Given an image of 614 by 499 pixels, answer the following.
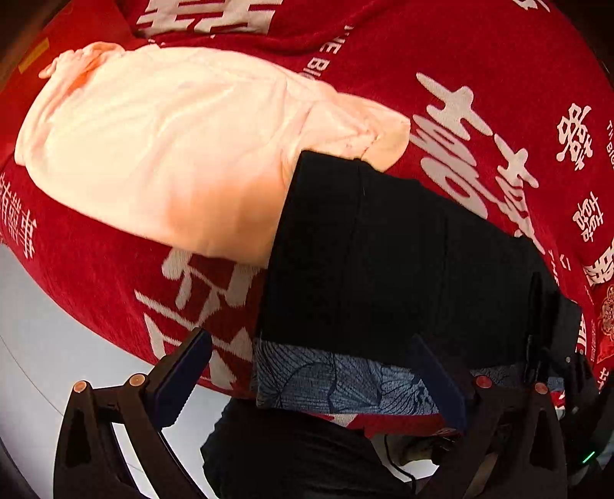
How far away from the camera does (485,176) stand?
29.4 cm

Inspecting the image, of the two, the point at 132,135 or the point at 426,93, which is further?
the point at 426,93

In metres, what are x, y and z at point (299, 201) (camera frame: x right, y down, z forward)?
(-0.006, -0.038, 0.149)

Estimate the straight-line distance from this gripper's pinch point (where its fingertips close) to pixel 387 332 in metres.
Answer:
0.049

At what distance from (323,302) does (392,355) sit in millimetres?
55

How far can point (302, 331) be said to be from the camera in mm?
126

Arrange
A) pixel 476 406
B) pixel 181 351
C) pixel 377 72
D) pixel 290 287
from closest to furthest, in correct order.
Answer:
pixel 476 406 < pixel 181 351 < pixel 290 287 < pixel 377 72

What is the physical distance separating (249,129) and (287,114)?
0.150 feet

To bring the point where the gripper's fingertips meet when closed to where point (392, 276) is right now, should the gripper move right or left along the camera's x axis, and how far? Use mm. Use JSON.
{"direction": "right", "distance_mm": 53}

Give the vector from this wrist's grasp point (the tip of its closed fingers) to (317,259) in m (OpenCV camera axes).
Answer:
(0.005, -0.036, 0.008)

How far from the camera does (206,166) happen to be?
175 mm

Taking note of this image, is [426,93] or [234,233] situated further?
[426,93]

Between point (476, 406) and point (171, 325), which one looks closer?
point (476, 406)

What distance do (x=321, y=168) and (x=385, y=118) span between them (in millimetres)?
185

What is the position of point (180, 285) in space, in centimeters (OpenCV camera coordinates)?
(-9.8, 1.9, 16.1)

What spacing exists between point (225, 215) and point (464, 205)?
25.5 cm

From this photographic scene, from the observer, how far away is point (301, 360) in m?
0.124

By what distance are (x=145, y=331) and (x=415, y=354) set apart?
0.184 meters

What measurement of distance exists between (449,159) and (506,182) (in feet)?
0.663

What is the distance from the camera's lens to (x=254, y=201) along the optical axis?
0.185 meters

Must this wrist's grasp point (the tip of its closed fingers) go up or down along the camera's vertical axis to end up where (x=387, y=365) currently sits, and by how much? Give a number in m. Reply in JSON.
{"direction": "down", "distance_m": 0.029}

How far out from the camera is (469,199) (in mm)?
239

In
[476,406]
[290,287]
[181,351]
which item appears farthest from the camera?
[290,287]

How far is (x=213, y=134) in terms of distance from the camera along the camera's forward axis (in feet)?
0.590

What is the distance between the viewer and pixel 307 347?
12.5 centimetres

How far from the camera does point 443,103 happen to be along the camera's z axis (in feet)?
0.968

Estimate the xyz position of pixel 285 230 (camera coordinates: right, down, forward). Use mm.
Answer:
(-14, -18, 142)
